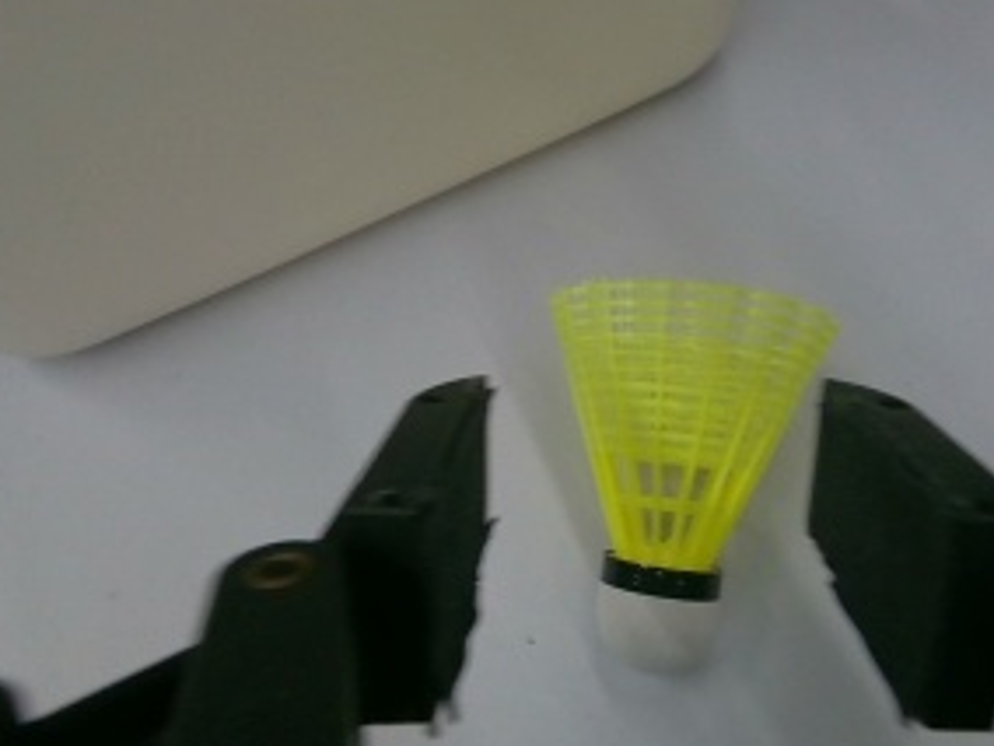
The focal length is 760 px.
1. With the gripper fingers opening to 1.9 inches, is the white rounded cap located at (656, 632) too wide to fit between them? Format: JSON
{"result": false}
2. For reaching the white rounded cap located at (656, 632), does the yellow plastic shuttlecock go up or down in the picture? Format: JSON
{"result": "down"}
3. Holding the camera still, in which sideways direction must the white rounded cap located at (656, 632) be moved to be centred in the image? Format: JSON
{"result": "left"}
